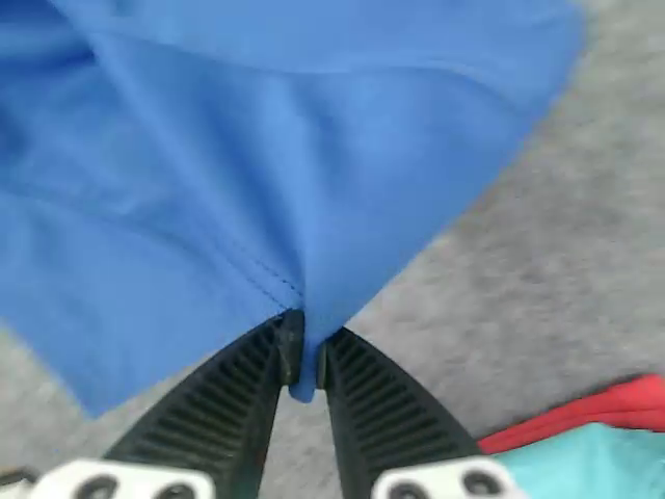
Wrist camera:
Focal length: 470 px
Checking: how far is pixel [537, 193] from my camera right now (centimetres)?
22.4

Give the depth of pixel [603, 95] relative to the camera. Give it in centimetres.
21.0

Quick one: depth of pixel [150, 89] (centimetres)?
18.3

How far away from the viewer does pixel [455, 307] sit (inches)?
9.5

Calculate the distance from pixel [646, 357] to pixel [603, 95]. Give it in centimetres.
15.1

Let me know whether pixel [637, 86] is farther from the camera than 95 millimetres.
Yes.

